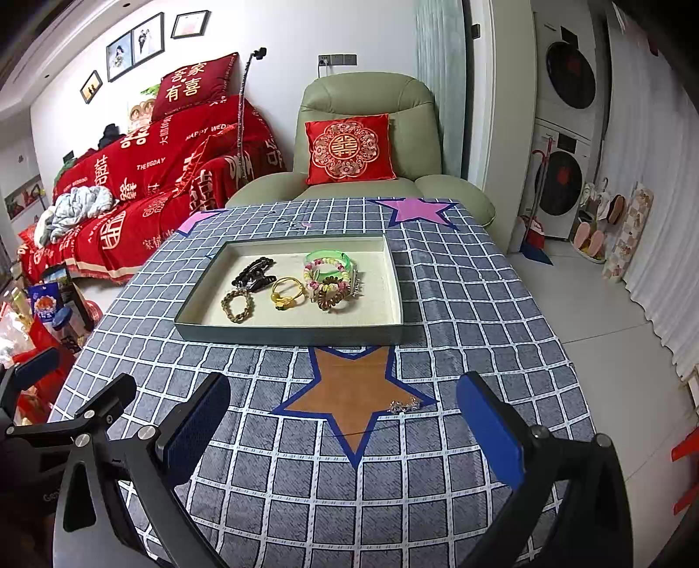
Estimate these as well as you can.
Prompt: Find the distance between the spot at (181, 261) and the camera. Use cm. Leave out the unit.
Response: 49.3

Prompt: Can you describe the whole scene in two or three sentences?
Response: A table covered in a grey checked cloth with star shapes stands in a living space, with a tray of bracelets on top and a small silvery item lying on the cloth. Behind it are a green armchair with a red cushion and a sofa draped in red fabric, with framed pictures on the white wall. Stacked laundry machines, slippers and a pale curtain are on the right, and black gripper jaws are in the foreground.

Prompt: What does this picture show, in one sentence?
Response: A robot's or hand-held gripper's black jaws reach over a table with a checked, star-patterned cover, where a shallow tray holds several bracelets in a home living space.

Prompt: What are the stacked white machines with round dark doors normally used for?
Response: Washing and drying clothes

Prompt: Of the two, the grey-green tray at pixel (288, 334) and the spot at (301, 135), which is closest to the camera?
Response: grey-green tray at pixel (288, 334)

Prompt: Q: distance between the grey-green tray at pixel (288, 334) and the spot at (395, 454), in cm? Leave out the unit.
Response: 17.4

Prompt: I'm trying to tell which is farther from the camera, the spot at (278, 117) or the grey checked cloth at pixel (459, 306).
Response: spot at (278, 117)

